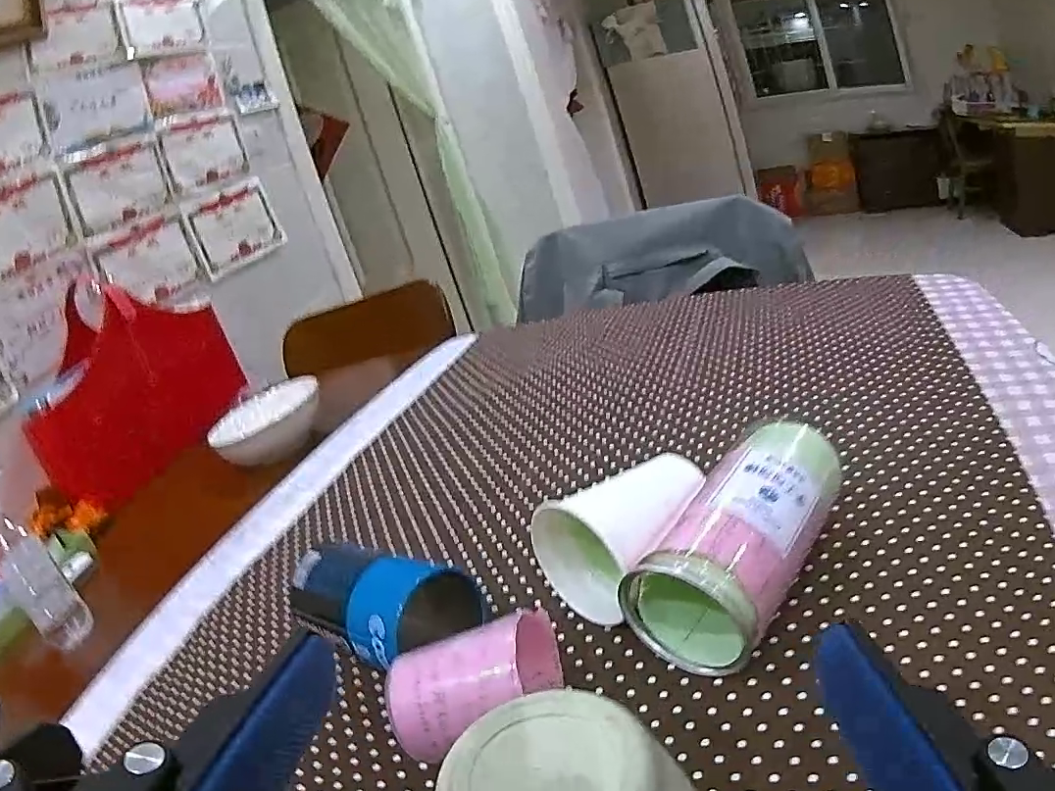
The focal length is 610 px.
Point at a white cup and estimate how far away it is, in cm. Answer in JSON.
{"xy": [611, 524], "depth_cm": 28.8}
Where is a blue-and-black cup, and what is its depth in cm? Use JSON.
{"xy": [387, 605], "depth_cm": 28.0}
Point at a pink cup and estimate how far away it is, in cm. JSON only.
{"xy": [464, 682], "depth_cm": 23.6}
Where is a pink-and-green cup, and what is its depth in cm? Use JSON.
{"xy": [719, 540], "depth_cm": 25.1}
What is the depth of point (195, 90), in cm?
104.8
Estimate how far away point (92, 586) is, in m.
0.544
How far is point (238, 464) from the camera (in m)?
0.683
